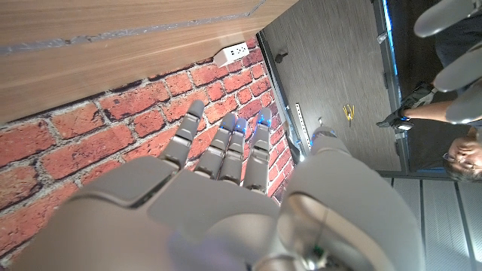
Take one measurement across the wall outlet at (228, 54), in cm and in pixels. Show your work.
Real span: about 15.3 cm
Opposite edges: (213, 61), (247, 47)
Span in the image = sqrt((247 - 213)^2 + (61 - 47)^2) = 37 px
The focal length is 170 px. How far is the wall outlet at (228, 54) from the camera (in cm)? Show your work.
Depth = focal length * real span / span in the image = 170 * 15.3 / 37 = 70.3 cm
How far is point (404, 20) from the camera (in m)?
1.187
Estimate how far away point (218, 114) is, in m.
0.688
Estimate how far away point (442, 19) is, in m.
0.100
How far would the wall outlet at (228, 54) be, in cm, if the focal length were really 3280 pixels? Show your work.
Depth = focal length * real span / span in the image = 3280 * 15.3 / 37 = 1356.3 cm
